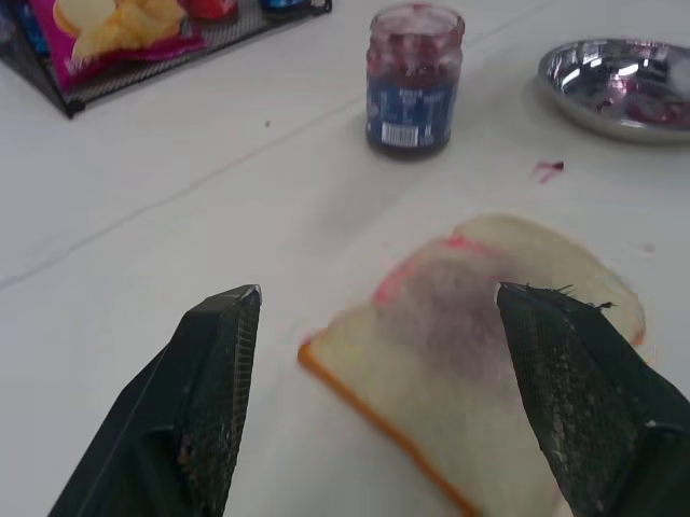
Input: Can you tell how far the bread near (x=474, y=354) is from the camera? Round it.
Output: ~17 centimetres
Input: The spot at (x=326, y=186) — depth? Round it.
Output: ~27 centimetres
Input: I need to know: is the spot at (x=512, y=44) over 60 centimetres from the camera? Write 1 for yes and 0 for no.
Output: 0
Input: Guess how far the spot at (x=390, y=44) is from the lens. Round it.
Output: ~24 centimetres
